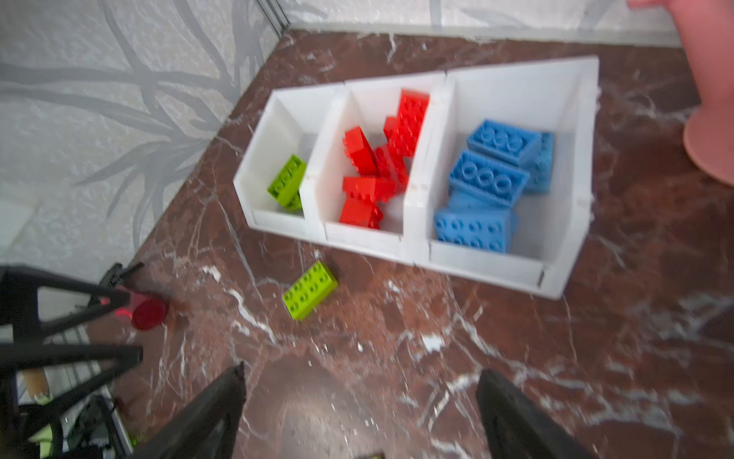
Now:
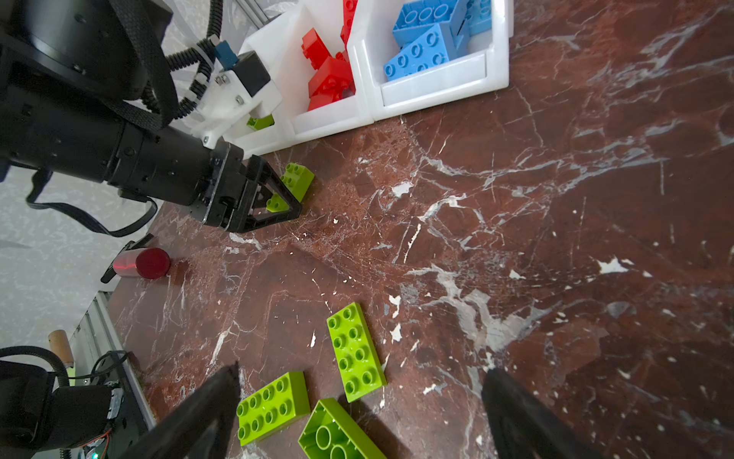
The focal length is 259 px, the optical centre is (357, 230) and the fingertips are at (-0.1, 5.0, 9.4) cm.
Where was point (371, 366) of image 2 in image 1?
out of view
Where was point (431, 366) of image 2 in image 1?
out of view
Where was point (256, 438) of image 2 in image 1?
out of view
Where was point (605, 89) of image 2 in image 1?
[641, 328]
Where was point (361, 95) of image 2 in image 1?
[408, 244]
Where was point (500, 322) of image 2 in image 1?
out of view
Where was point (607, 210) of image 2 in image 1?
[621, 457]
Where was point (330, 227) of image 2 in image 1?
[354, 352]
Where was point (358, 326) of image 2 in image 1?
out of view
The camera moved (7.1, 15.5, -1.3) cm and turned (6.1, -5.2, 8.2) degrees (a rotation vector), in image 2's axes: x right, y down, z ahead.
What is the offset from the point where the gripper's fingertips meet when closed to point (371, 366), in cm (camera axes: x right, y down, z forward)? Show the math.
Same point in image 1: out of view, so can't triangulate
Estimated depth ≈ 19.5 cm
Right of the camera ≈ 1.1 cm
Down from the camera ≈ 9.6 cm
From the fingertips = (right, down, depth) - fingertips = (1.1, 9.6, 19.5) - (-0.1, 5.0, 9.4) = (1.2, 4.6, 10.1) cm
Would closing now pinch that exact spot? no
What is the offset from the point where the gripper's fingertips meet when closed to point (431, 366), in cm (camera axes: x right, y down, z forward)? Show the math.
Same point in image 1: out of view, so can't triangulate
Estimated depth ≈ 18.4 cm
Right of the camera ≈ 5.3 cm
Down from the camera ≈ 9.0 cm
From the fingertips = (right, down, depth) - fingertips = (5.3, 9.0, 18.4) - (-0.1, 5.0, 9.4) = (5.4, 4.0, 9.0) cm
Would closing now pinch that exact spot? no
